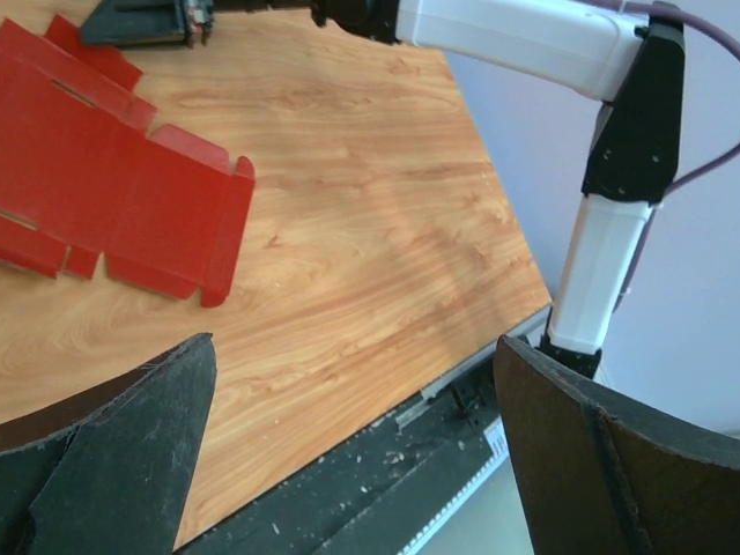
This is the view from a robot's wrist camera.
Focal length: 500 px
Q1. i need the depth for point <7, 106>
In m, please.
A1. 0.361 m

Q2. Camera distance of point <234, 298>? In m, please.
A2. 0.444 m

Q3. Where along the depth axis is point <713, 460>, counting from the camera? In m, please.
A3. 0.062 m

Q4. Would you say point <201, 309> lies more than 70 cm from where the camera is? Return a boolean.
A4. False

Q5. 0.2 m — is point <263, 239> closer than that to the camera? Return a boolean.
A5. False

